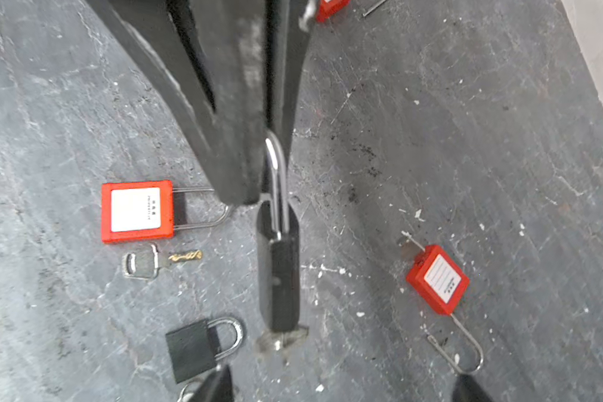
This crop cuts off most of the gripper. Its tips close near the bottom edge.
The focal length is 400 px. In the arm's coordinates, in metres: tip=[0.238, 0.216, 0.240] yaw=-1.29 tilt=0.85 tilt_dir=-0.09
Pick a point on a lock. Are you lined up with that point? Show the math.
Lock: at (278, 275)
Where the gripper would land if it went straight down: (217, 329)
Offset right in the image ≈ -0.010 m (measured in the arm's xy plane; from this camera angle, the point appears right of the landing spot)
Offset up in the image ≈ 0.026 m
Image right, in the arm's axes = (cos(yaw), sin(yaw)) = (cos(-1.29), sin(-1.29)) = (0.277, -0.961)
Image up, in the arm's axes = (-sin(yaw), cos(yaw)) = (0.961, 0.277)
Move = offset right × image right + offset up × image up = -0.010 × (0.277, -0.961) + 0.026 × (0.961, 0.277) = (0.022, 0.017) m
New position = tip + move = (0.238, 0.216) + (0.022, 0.017) = (0.260, 0.233) m
Distance to move = √(0.022² + 0.017²) = 0.028 m
Lined up (within 0.02 m)? 0.028 ≥ 0.02, so no
